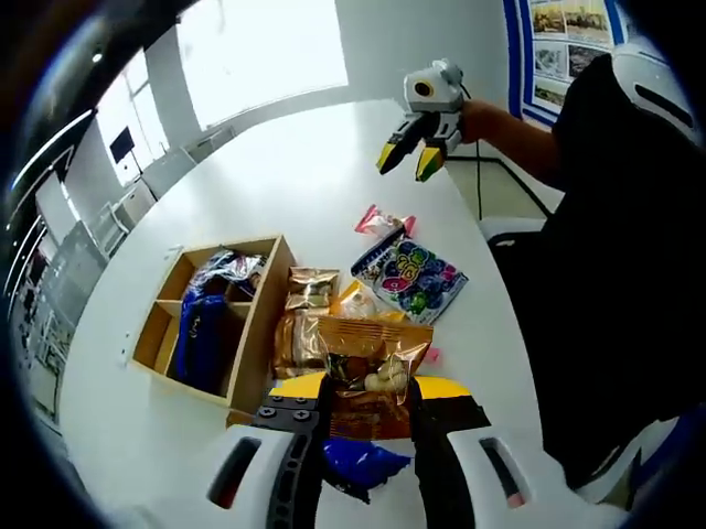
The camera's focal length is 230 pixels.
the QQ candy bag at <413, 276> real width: 4 inches
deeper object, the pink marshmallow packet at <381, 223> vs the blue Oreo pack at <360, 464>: The pink marshmallow packet
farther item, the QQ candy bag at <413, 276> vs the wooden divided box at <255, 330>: The QQ candy bag
